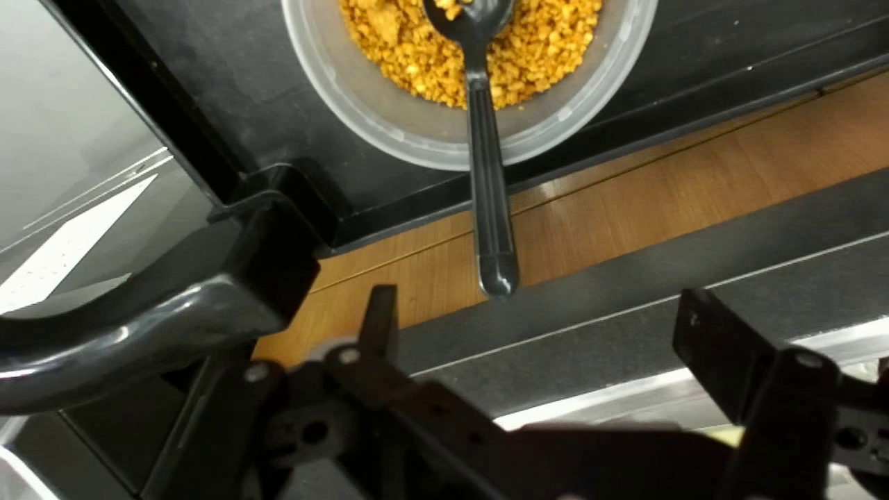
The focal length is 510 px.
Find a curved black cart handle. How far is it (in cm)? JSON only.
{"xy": [217, 296], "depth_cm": 20.1}
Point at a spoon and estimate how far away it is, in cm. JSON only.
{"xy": [474, 19], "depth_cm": 18.3}
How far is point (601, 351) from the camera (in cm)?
27.1
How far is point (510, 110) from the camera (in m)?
0.210
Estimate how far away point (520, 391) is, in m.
0.295
